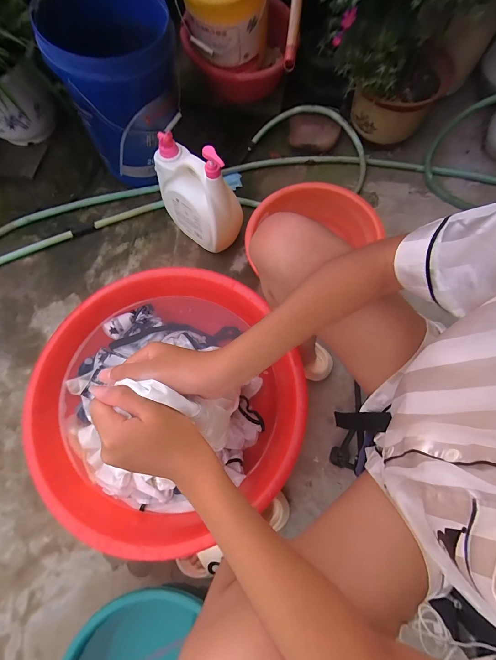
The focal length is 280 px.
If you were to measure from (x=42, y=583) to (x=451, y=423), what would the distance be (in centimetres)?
90.3

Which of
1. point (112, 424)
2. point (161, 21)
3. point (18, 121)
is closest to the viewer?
point (112, 424)

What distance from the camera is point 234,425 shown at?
0.662 meters

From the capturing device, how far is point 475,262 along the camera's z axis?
0.787 feet

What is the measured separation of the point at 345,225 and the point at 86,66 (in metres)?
0.727

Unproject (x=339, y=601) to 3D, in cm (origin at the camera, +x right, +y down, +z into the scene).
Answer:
(7.6, 22.8, 23.1)

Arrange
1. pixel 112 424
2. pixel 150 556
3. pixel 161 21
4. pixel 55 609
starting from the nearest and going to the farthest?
pixel 112 424 < pixel 150 556 < pixel 55 609 < pixel 161 21

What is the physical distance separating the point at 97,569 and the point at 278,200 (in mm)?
1018

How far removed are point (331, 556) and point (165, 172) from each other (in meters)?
0.855

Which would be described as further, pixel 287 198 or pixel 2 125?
pixel 2 125

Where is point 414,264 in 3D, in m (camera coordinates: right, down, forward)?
(0.163, -0.064, 0.277)

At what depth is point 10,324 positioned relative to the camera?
83.9cm

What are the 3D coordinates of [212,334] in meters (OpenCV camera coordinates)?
(-0.096, 0.012, 0.752)

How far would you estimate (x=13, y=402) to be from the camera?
30.76 inches

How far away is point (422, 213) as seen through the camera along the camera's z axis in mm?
863

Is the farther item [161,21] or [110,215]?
[110,215]

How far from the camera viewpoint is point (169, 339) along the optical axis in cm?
69.6

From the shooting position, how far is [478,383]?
0.247 metres

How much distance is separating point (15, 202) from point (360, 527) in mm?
1248

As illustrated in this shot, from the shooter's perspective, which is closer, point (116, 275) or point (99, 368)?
point (99, 368)

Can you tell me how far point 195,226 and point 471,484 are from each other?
31.51 inches

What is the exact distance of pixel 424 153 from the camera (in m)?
0.921

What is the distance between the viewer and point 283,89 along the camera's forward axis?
0.968 m
